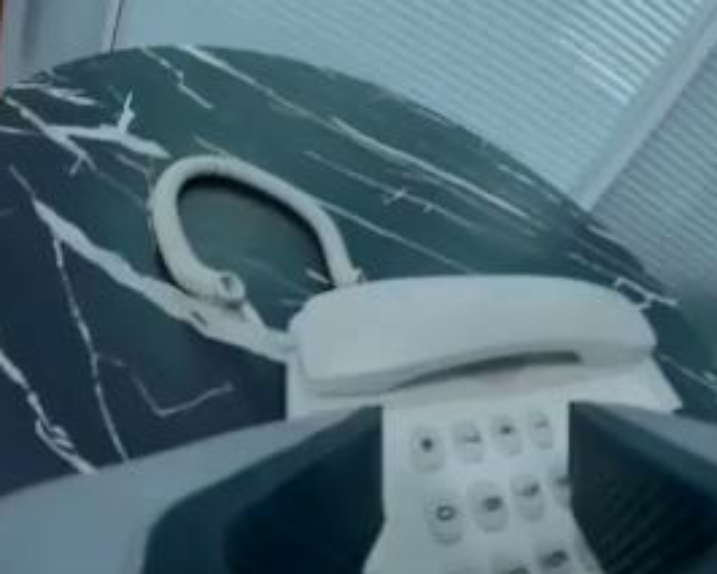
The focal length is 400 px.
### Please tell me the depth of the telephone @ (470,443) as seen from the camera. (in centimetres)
About 17.3 cm

